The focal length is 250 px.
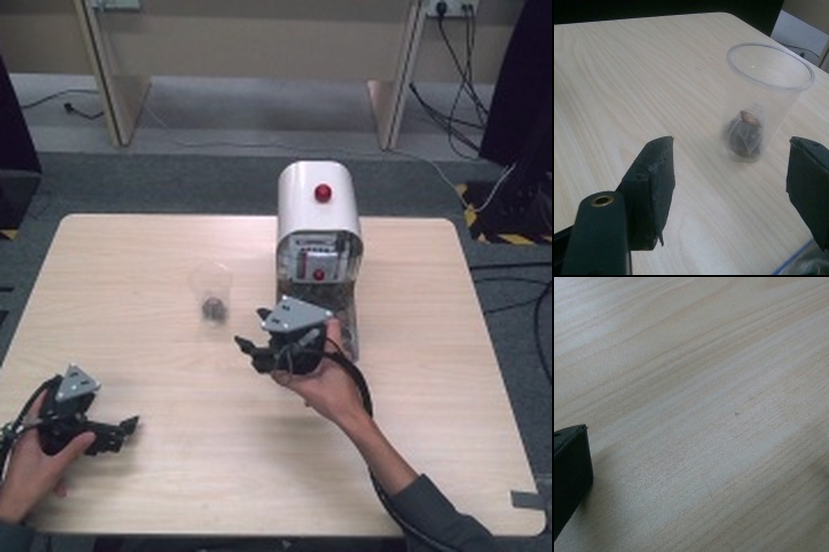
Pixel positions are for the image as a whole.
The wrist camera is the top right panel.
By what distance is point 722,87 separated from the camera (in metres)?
0.33

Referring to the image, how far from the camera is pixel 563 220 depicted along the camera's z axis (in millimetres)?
186

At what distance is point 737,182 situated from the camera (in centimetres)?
22.3

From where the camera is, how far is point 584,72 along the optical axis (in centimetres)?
31.7

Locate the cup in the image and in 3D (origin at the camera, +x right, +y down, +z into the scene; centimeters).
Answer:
(764, 103), at (5.5, -2.5, 18.4)

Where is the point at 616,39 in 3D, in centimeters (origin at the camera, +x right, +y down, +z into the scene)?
(-11.3, -14.9, 38.6)

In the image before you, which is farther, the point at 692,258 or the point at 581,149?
the point at 581,149

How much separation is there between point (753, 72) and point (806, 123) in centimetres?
11.6

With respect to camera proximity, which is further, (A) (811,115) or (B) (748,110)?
(A) (811,115)

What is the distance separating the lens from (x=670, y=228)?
0.19m

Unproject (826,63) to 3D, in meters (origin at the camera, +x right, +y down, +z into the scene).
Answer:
(0.798, -0.439, 1.418)

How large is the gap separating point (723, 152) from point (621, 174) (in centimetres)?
9.7

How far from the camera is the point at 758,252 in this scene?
0.18 m

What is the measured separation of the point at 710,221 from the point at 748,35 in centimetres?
38.3

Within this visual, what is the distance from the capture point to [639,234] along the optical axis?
0.245ft

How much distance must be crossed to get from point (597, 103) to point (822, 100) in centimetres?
29.2

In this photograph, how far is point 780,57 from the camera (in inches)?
8.55

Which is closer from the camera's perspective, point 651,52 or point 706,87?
point 706,87
